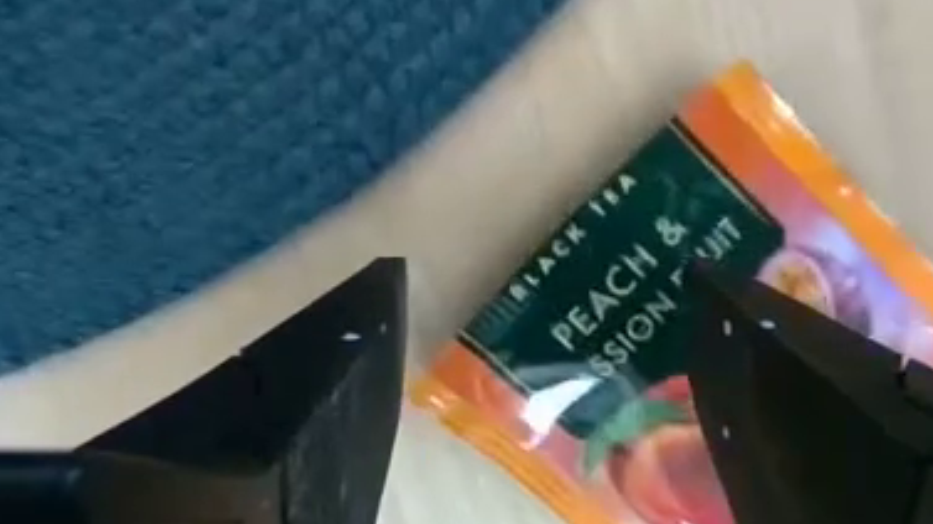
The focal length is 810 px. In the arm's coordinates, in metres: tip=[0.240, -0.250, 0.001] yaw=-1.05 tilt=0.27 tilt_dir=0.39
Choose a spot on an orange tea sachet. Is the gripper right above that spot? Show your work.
Orange tea sachet: pixel (634, 290)
Where the gripper would land: (548, 288)
Error right in the image ≈ 0.012 m
Error up in the image ≈ 0.000 m
Image right, in the arm's axes = (cos(yaw), sin(yaw)) = (cos(-1.05), sin(-1.05)) = (0.498, -0.867)
Image up, in the arm's axes = (-sin(yaw), cos(yaw)) = (0.867, 0.498)
Move = error right · image right + error up · image up = 0.012 · (0.498, -0.867) + 0.000 · (0.867, 0.498) = (0.006, -0.010) m
New position = tip + move = (0.240, -0.250) + (0.006, -0.010) = (0.246, -0.260) m
Distance to move = √(0.006² + (-0.010)²) = 0.012 m
Lined up (within 0.02 m)? 0.012 < 0.02, so yes
